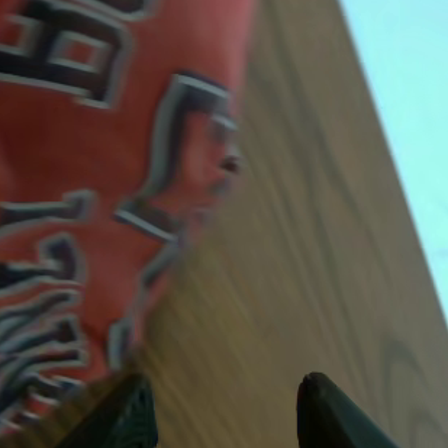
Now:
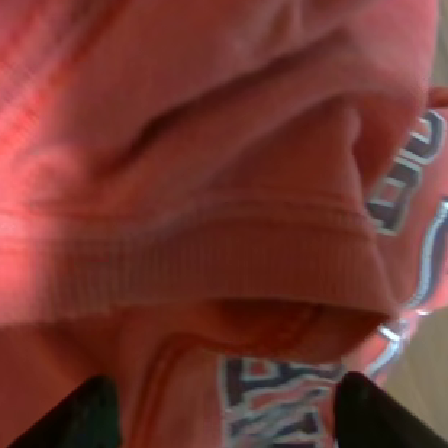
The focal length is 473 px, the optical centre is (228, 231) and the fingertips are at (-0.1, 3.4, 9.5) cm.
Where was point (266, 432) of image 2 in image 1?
[1, 346]
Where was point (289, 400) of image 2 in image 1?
[19, 307]
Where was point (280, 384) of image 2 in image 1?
out of view
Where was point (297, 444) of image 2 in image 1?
[57, 356]
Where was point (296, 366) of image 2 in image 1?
[16, 266]
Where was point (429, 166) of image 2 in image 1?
[139, 25]
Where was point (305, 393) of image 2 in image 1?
[44, 299]
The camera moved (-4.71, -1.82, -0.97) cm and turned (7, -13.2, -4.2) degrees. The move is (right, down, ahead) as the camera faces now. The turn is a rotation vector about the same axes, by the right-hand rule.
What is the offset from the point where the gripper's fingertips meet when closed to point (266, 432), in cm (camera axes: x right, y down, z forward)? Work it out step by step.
Match in image 1: (1, 346)
Lens distortion: small
With the camera's turn undone = (1, 346) rotated by (-7, 13.2, 4.2) degrees = (109, 385)
Shift in x = 109 - 266 = -157 px
Pixels from centre = 109 - 228 = -119 px
Depth = (focal length * move right - pixels from centre * move ahead) / shift = (473 * (-4.71) - (-119) * (-0.97)) / (-157) = (-2227.83 - 115.43) / (-157) = -2343.26 / (-157) = 14.9 cm
Right of the camera = (x - centre x) * depth / focal length = (266 - 228) * 14.9 / 473 = 1.2 cm
Down from the camera = (y - centre y) * depth / focal length = (432 - 231) * 14.9 / 473 = 6.3 cm
Offset = (right, down, depth) - fingertips = (1.2, 6.3, 14.9) - (-0.1, 3.4, 9.5) = (1.3, 2.9, 5.4) cm
If I closed now, would that point be between the fingertips? no
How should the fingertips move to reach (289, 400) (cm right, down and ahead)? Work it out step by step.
Match in image 1: (19, 307)
Lens distortion: small
With the camera's turn undone = (19, 307) rotated by (-7, 13.2, 4.2) degrees = (129, 349)
Shift in x = 129 - 289 = -160 px
Pixels from centre = 129 - 228 = -99 px
Depth = (focal length * move right - pixels from centre * move ahead) / shift = (473 * (-4.71) - (-99) * (-0.97)) / (-160) = (-2227.83 - 96.03) / (-160) = -2323.86 / (-160) = 14.5 cm
Right of the camera = (x - centre x) * depth / focal length = (289 - 228) * 14.5 / 473 = 1.9 cm
Down from the camera = (y - centre y) * depth / focal length = (400 - 231) * 14.5 / 473 = 5.2 cm
Offset = (right, down, depth) - fingertips = (1.9, 5.2, 14.5) - (-0.1, 3.4, 9.5) = (2.0, 1.8, 5.0) cm
If I closed now, would that point be between the fingertips? no
